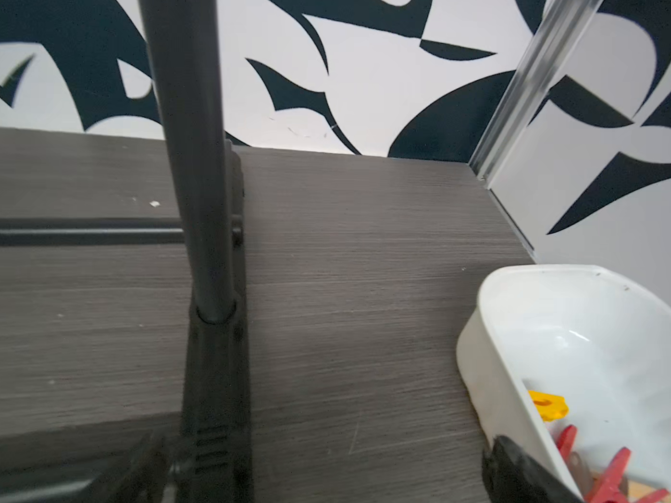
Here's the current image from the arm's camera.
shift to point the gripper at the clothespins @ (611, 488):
right by 16.8 centimetres, then down by 11.5 centimetres
